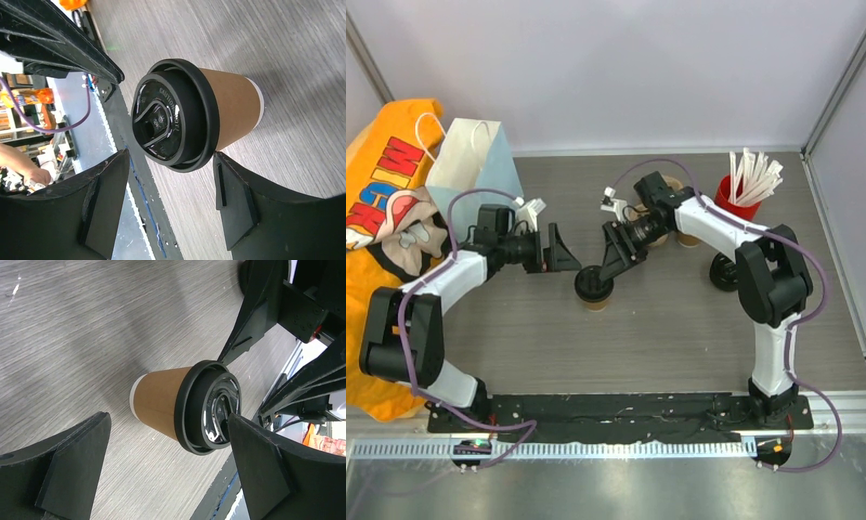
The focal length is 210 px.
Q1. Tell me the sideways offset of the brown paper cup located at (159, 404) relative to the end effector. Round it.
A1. Left by 1 centimeter

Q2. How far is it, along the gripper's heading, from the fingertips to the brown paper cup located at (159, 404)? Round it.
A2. 3 centimeters

